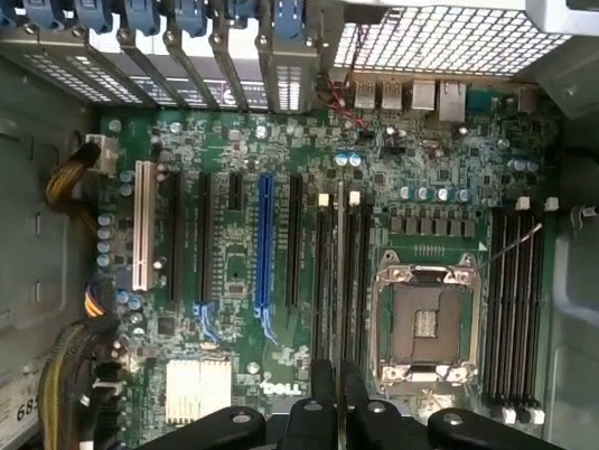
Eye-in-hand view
(1) What depth does the camera see the board at x=241, y=352 at, in centimeters? Just the number.
Solution: 30.7
(2) Which object, the socket at x=423, y=322 or the point at x=370, y=7, has more distance to the camera?
Solution: socket at x=423, y=322
(3) The point at x=71, y=269 to the socket at x=423, y=322, how far, in centimeters? Just the number.
Solution: 24.0
(4) Which is the more faraway one, the point at x=253, y=52 or the point at x=515, y=383?
Solution: point at x=515, y=383
(5) Find the distance between the board at x=241, y=352 and the point at x=170, y=13. Report lengths in centimeters. Just the number.
Solution: 21.5
(6) Quick one: depth of the point at x=170, y=13, in centimeters? Just the number.
Solution: 19.0
